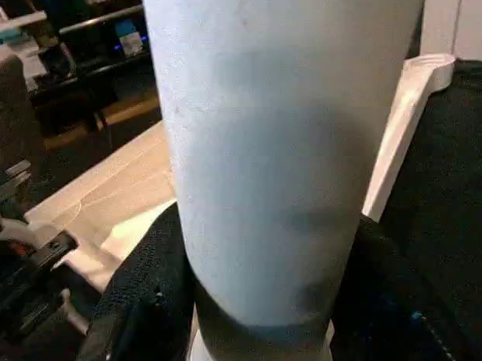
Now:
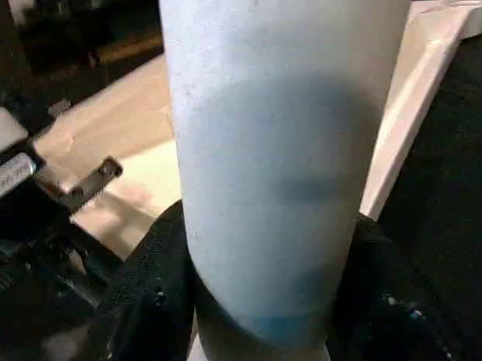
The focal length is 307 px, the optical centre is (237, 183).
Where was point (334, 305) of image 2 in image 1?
on the gripper
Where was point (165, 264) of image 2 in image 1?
on the gripper
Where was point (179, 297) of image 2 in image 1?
on the gripper
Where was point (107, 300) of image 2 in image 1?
on the gripper
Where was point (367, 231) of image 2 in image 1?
on the gripper
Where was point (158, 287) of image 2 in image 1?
on the gripper
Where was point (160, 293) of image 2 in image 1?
on the gripper
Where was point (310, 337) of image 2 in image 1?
on the gripper
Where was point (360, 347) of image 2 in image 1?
on the gripper
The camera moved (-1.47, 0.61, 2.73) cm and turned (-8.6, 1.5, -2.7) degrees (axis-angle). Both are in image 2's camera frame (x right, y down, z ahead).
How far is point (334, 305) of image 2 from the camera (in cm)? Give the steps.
In image 1: it moves with the camera, so can't triangulate
Depth ≈ 7.6 cm
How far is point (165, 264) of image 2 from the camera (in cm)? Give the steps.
In image 1: it moves with the camera, so can't triangulate
Depth ≈ 6.7 cm
